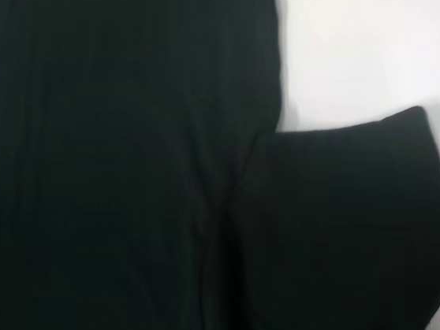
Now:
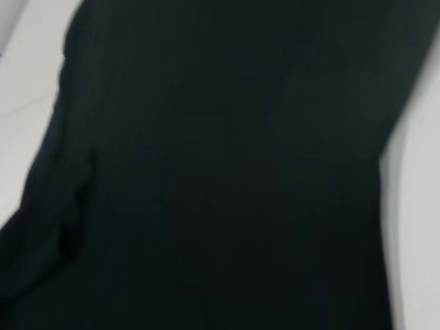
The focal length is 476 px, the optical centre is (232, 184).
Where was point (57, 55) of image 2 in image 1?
out of view
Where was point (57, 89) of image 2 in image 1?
out of view
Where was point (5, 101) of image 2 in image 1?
out of view
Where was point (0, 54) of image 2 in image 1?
out of view
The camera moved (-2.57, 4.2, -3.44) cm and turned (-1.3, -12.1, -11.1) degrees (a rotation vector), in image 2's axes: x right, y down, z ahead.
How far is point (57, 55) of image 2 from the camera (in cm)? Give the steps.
In image 1: out of view, so can't triangulate
Depth by eye ≈ 70.2 cm
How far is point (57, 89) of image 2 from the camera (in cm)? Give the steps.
In image 1: out of view, so can't triangulate
Depth by eye ≈ 64.0 cm
